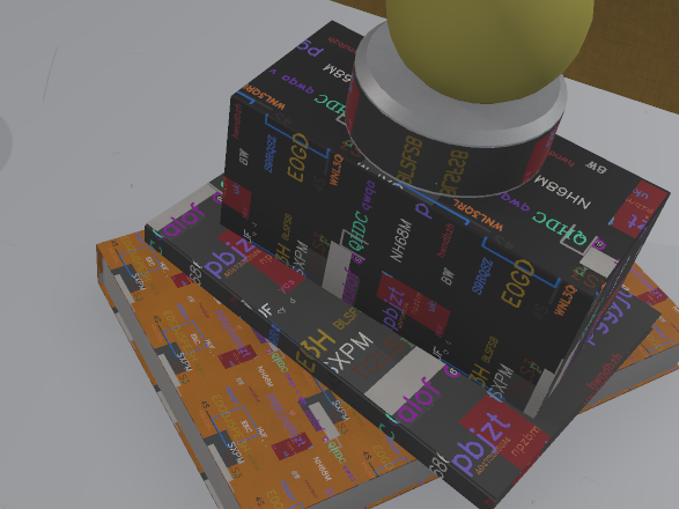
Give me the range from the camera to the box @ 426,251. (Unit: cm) about 42.2 centimeters
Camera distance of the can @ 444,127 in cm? about 38.6 centimeters
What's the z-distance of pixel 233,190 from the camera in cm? about 47.2 centimeters
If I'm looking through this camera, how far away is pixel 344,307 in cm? about 47.0 centimeters
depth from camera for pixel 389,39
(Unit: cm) about 41.7 centimeters
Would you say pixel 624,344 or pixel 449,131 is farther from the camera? pixel 624,344
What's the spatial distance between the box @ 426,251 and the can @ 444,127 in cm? about 5.8 centimeters
